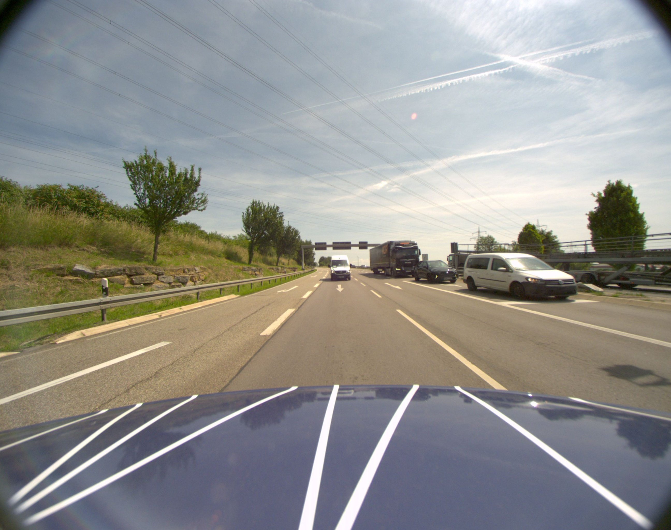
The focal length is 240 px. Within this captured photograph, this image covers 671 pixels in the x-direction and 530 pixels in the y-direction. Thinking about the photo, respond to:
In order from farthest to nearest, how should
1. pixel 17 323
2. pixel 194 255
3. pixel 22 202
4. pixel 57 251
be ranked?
pixel 194 255, pixel 22 202, pixel 57 251, pixel 17 323

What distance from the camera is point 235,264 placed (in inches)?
831

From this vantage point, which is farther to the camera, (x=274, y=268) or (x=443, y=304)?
(x=274, y=268)

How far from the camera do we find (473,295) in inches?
437

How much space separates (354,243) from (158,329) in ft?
178

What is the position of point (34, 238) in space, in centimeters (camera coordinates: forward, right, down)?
(904, -1160, -112)

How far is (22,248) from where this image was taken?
339 inches

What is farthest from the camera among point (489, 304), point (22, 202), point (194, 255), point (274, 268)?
point (274, 268)

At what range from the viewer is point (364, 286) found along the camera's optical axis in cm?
1712

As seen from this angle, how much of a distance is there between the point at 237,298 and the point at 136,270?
4513 mm

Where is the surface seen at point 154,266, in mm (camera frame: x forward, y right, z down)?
(11565, -8943, -39)

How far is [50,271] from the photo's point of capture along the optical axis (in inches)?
327

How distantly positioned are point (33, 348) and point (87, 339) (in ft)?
2.84

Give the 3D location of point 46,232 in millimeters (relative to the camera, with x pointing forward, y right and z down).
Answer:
(9620, -11835, -1450)

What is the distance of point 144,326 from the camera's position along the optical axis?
716cm

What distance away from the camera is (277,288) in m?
18.4

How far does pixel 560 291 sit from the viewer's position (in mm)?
7935

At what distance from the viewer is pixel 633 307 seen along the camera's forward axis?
6.97 meters

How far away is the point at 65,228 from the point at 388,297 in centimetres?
1467

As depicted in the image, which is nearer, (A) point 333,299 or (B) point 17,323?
(B) point 17,323

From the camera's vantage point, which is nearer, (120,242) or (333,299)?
(333,299)

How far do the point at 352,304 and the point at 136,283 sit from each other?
946 cm

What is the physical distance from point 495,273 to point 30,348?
14491mm
